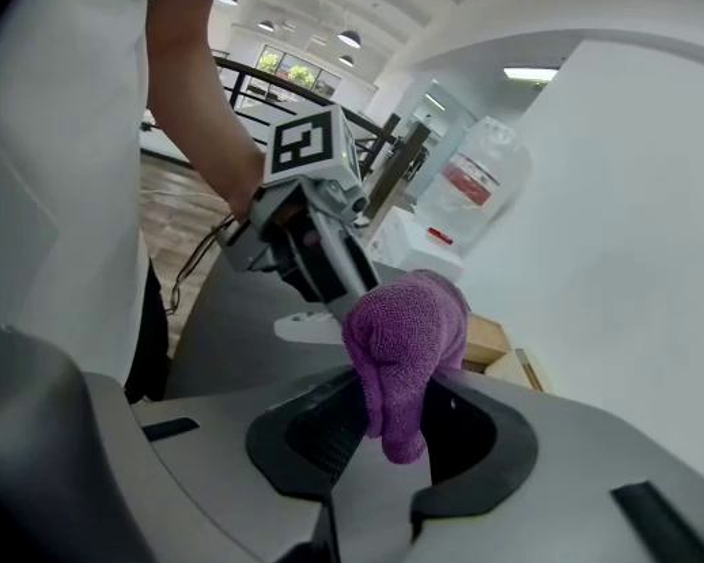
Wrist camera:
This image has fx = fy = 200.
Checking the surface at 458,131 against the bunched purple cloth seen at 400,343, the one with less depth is the bunched purple cloth seen at 400,343.
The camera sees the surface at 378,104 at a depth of 318 cm.
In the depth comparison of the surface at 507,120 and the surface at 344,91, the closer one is the surface at 507,120.
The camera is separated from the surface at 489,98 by 241 cm.
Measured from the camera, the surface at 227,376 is 29 cm away.
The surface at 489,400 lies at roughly 6 cm from the camera.
